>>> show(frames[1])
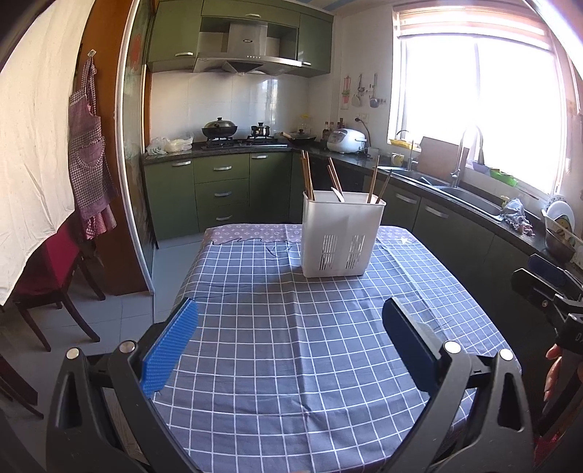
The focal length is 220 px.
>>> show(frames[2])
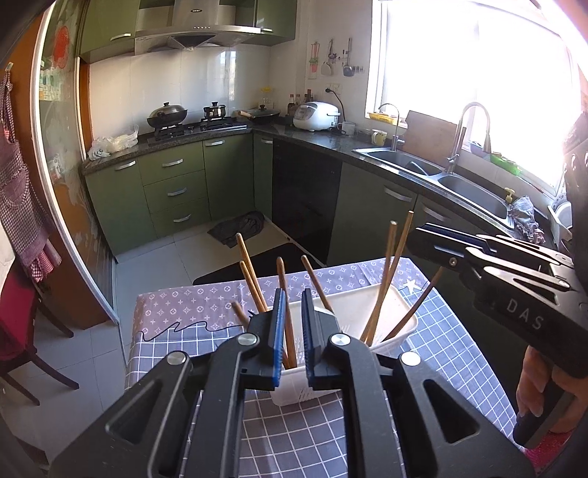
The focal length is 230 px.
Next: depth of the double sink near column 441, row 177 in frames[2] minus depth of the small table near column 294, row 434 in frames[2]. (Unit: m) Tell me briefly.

by 0.634 metres

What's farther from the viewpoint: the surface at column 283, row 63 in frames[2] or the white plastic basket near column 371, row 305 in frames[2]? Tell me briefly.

It would be the surface at column 283, row 63 in frames[2].

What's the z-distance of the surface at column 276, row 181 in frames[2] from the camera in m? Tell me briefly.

Looks like 1.540 metres.

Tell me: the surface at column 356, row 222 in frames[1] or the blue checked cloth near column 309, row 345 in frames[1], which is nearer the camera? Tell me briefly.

It looks like the blue checked cloth near column 309, row 345 in frames[1] is nearer.

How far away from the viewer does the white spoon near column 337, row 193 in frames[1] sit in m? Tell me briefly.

0.389 metres.

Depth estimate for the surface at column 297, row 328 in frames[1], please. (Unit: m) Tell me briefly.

It's roughly 0.322 metres from the lens.

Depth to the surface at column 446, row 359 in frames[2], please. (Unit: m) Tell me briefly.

Estimated at 0.283 metres.

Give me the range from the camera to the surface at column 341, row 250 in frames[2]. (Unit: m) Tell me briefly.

1.241 metres from the camera.

